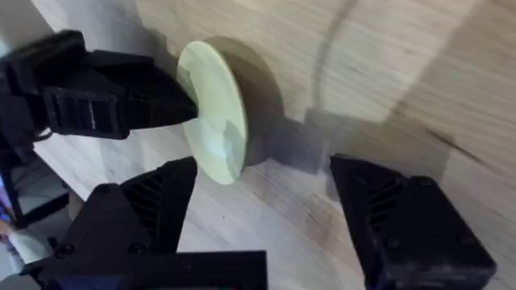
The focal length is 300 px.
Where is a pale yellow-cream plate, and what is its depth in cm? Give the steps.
Location: (214, 110)
Edges: (201, 41), (225, 184)
Apparent span = sqrt((225 - 201)**2 + (184 - 41)**2) = 145 px
Actual span ~ 11.3 cm
Depth = focal length * actual span / apparent span = 300 * 11.3 / 145 = 23.4 cm
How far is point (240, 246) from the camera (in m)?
0.324
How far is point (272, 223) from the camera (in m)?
0.278
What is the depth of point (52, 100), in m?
0.203
